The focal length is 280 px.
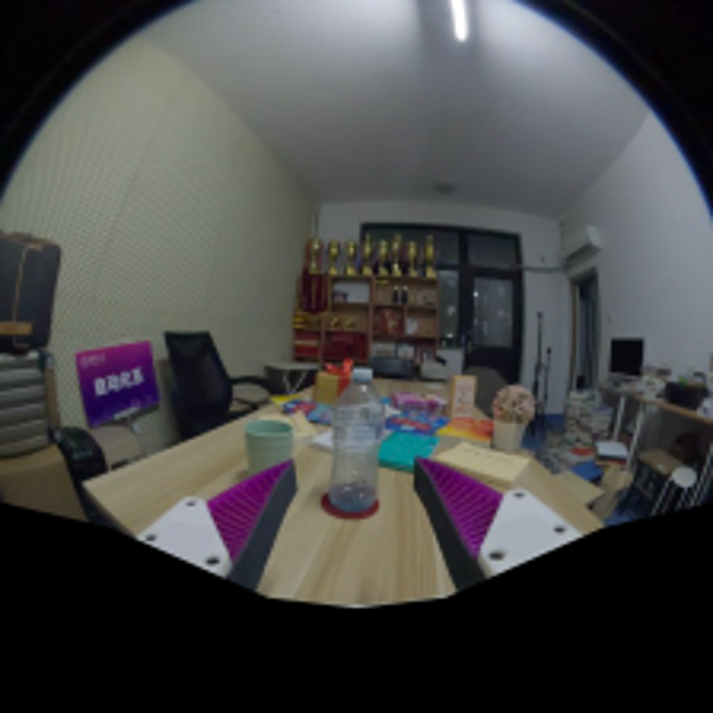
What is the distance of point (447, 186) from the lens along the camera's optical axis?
2.945 metres

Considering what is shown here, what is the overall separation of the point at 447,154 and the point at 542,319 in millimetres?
2568

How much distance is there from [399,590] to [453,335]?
362.1 centimetres

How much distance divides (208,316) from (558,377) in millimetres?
4406

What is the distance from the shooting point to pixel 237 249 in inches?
88.49

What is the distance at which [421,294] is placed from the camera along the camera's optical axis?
340.3cm

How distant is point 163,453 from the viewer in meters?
0.447

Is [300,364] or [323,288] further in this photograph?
[323,288]

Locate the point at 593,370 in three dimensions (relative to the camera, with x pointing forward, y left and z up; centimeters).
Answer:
(264.3, -310.5, -21.0)

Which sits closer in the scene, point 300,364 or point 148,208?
point 148,208

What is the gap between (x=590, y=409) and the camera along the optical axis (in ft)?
5.467

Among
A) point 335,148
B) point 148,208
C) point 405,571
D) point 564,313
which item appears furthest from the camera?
point 564,313

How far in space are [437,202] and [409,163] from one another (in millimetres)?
1049

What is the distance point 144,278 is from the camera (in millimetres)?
1305

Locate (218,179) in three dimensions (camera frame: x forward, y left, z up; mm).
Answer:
(1724, 1156, 1443)

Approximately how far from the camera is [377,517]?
0.364 metres

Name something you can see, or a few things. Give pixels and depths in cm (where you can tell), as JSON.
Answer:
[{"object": "pale wooden worktop", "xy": [351, 558], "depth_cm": 26.8}, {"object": "clear plastic water bottle", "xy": [358, 440]}]

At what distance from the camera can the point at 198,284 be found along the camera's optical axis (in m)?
1.848
